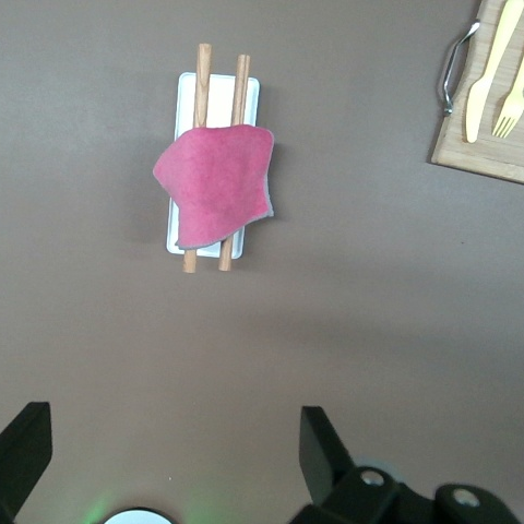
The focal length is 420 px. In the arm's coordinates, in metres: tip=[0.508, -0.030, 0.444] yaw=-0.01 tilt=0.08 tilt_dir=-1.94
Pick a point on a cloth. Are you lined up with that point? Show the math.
Cloth: pixel (213, 171)
Going straight down, the gripper lands at: (204, 260)
Gap right in the image: about 0.016 m
Gap up in the image: about 0.115 m
Image right, in the arm's axes = (cos(yaw), sin(yaw)) = (cos(-0.01), sin(-0.01)) = (1.000, -0.010)
Image up, in the arm's axes = (-sin(yaw), cos(yaw)) = (0.010, 1.000)
Move = gap right * image right + gap up * image up = 0.016 * (1.000, -0.010) + 0.115 * (0.010, 1.000) = (0.017, 0.115) m
Goal = tip + move = (0.508, -0.030) + (0.017, 0.115) = (0.525, 0.085) m
Length of the move = sqrt(0.017^2 + 0.115^2) = 0.116 m
Lined up (within 0.02 m)? 0.116 >= 0.02, so no
